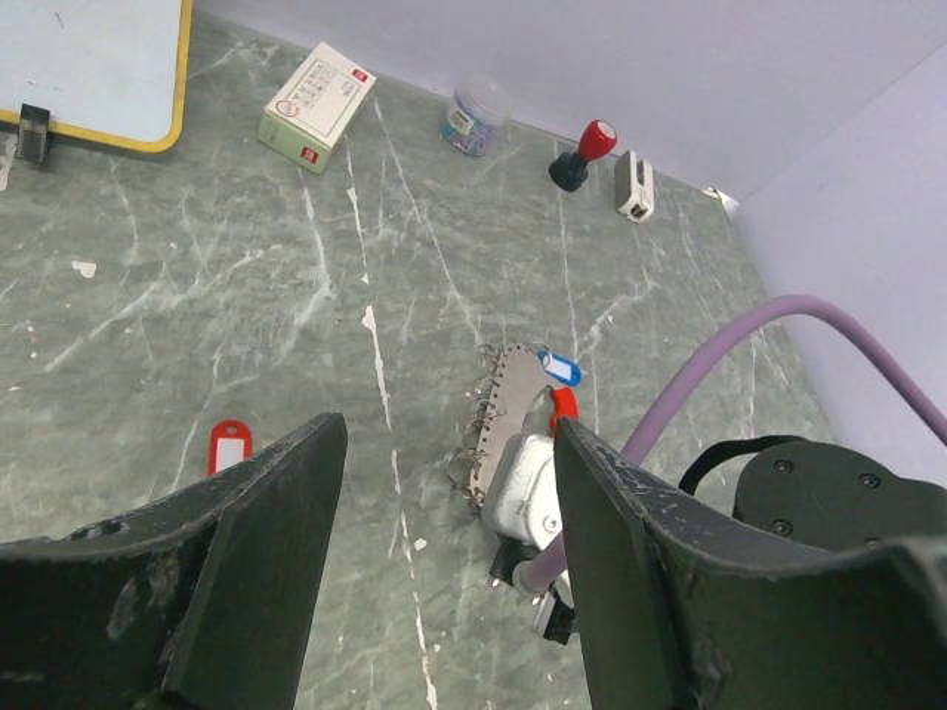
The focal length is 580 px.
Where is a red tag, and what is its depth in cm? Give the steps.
Pixel: (231, 440)
Endpoints: (210, 448), (250, 448)
Size in the image = 250 − 210 = 40 px
True size ≈ 2.1 cm
Depth = focal length × true size / size in the image = 580 × 2.1 / 40 = 30.4 cm
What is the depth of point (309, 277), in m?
0.416
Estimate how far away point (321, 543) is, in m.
0.126
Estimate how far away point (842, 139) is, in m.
0.784
